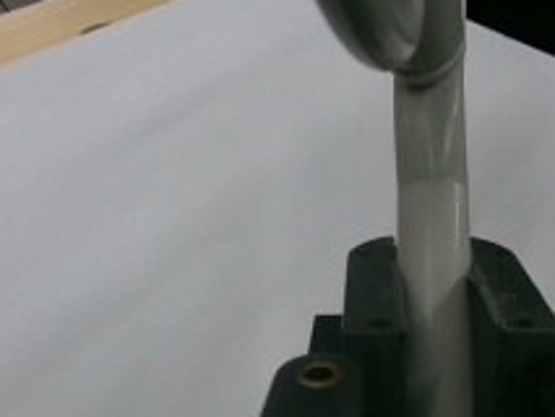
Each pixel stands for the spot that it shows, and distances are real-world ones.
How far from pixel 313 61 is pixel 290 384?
1.408 ft

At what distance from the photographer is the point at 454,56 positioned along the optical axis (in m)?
0.093

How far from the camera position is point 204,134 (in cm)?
39.7

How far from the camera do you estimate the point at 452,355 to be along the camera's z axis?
0.085 m

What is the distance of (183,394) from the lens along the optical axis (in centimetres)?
26.3

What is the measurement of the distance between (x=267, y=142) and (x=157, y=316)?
15.2 cm

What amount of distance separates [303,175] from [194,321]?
0.128m

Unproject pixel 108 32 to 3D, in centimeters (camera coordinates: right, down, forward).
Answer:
(-12.8, -13.6, 47.8)

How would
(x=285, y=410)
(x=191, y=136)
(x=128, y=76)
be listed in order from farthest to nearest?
(x=128, y=76), (x=191, y=136), (x=285, y=410)

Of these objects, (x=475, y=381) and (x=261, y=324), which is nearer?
(x=475, y=381)

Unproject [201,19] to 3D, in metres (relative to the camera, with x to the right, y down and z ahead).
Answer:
(-0.060, -0.158, 0.504)

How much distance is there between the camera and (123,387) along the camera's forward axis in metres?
0.265

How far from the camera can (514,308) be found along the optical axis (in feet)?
0.252

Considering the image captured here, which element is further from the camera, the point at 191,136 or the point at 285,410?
the point at 191,136

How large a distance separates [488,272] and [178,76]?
38.4cm

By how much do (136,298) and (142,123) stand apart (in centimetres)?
14.3

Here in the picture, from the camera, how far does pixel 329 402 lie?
6.4cm

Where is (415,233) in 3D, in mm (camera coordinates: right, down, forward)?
(24, 4, 95)

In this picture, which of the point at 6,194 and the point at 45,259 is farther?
the point at 6,194

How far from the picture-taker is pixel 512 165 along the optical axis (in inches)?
15.46

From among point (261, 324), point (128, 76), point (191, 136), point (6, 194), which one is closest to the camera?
point (261, 324)

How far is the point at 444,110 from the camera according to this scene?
0.095 metres
